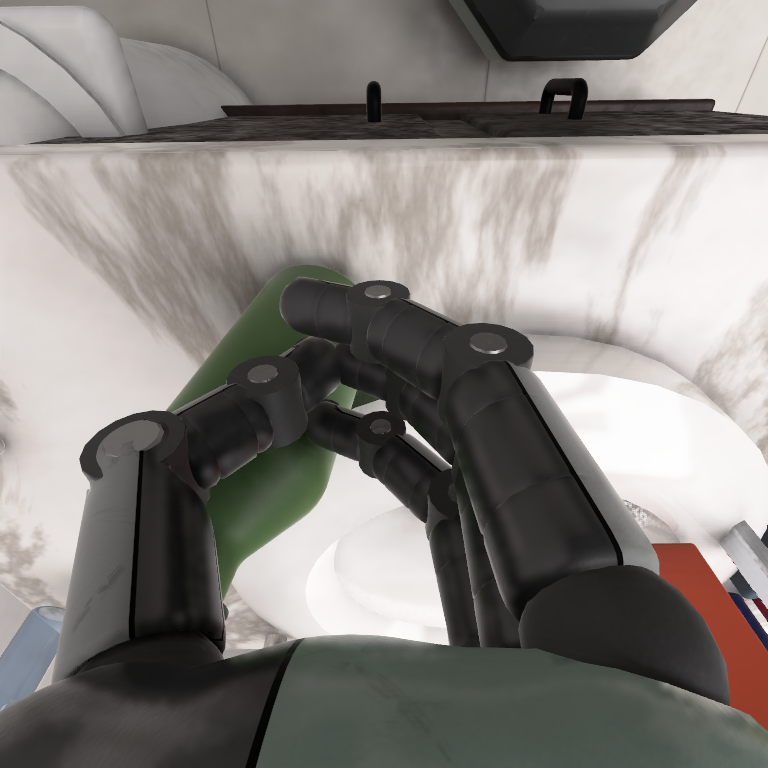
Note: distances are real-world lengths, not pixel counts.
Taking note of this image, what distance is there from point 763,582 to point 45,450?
0.509 metres

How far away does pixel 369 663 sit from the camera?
1.35 inches

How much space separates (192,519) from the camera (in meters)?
0.076

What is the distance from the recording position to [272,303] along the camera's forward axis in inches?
7.13

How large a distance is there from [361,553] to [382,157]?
29.6 cm

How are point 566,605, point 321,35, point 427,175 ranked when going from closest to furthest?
point 566,605 → point 427,175 → point 321,35

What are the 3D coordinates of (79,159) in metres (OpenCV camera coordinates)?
(-0.147, -0.108, 0.192)

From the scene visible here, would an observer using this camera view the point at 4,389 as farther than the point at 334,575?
No

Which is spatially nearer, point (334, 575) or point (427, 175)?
point (427, 175)

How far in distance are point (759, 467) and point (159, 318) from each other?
39.2cm

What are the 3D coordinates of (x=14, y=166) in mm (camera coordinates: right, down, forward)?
(-178, -105, 192)

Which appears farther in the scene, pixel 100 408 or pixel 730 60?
pixel 730 60

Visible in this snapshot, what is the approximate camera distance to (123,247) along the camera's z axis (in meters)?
0.216

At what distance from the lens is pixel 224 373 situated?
0.144m

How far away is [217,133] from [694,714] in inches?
22.65

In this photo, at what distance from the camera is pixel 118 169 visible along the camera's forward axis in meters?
0.193

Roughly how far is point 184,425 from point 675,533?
0.320 metres

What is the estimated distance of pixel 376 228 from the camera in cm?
21.1

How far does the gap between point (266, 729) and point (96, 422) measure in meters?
0.332

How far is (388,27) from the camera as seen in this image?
2.558ft

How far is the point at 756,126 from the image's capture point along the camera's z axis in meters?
0.455

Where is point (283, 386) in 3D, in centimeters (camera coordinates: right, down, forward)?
(-2.6, 0.1, 10.4)

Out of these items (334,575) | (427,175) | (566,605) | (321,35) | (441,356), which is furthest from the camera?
(321,35)
